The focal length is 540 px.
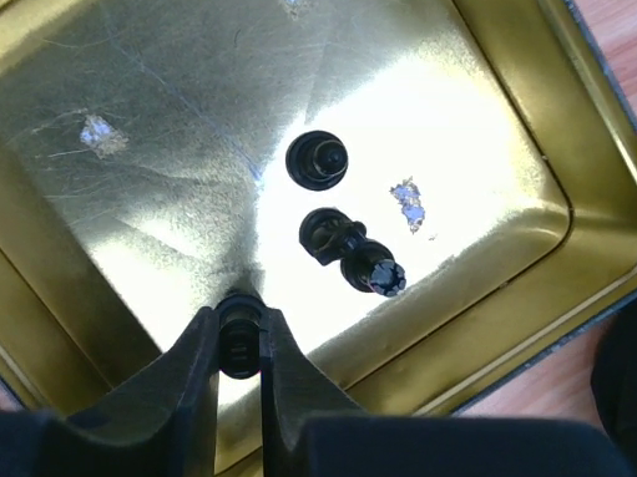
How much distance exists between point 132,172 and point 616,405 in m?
0.185

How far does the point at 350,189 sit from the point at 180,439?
0.413 feet

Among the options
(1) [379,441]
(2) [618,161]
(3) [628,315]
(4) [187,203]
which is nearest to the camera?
(1) [379,441]

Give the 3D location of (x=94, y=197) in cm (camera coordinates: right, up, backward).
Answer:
(-7.4, 1.4, -17.1)

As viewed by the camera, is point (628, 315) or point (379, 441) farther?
point (628, 315)

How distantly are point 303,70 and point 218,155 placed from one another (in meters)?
0.039

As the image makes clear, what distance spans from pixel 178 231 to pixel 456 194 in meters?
0.096

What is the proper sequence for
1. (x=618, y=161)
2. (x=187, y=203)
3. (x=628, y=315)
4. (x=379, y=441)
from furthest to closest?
(x=628, y=315), (x=187, y=203), (x=618, y=161), (x=379, y=441)

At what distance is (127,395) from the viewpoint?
0.083 meters

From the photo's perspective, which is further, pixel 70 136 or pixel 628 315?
pixel 628 315

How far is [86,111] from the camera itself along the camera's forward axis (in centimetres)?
16.7

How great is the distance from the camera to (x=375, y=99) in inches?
7.15

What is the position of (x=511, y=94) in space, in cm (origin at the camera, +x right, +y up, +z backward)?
(6.4, 4.8, -18.6)

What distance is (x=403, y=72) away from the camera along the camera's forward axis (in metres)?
0.182

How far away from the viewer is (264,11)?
173 mm

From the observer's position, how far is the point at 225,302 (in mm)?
175

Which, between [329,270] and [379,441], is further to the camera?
[329,270]

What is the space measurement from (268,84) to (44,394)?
0.116 m

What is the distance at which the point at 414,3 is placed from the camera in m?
0.180

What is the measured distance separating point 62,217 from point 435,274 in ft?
0.423

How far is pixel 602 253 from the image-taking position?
0.564 ft

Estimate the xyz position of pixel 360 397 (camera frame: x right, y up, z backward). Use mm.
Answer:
(14, -56, -189)

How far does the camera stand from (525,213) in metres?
0.195
